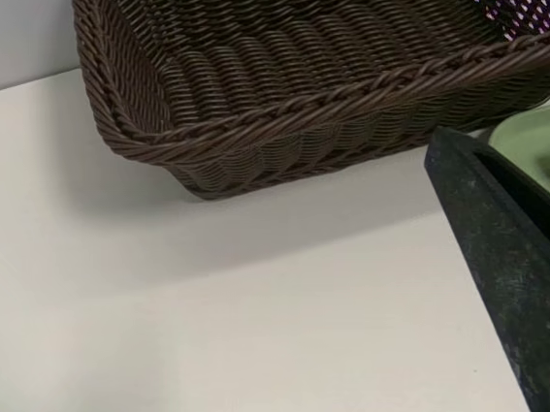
Along the camera's viewing axis, the brown basket at column 349, row 90 is 304 mm out.
Along the camera's viewing axis, point column 465, row 150 is 114 mm out.
Along the camera's viewing axis, point column 306, row 62 is 441 mm out.
